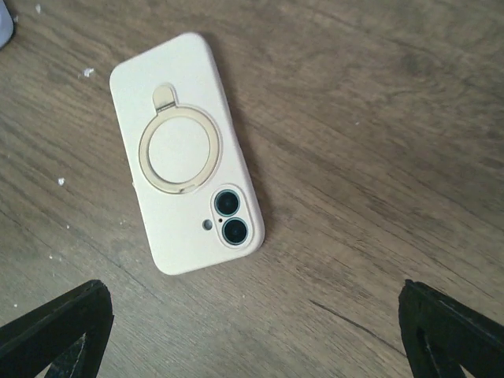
From end to end, how long is the cream cased phone? Use centimeters. Digits only. 14.9
I'd like the distance from the camera to the cream cased phone. Use centimeters. Digits only. 19.1
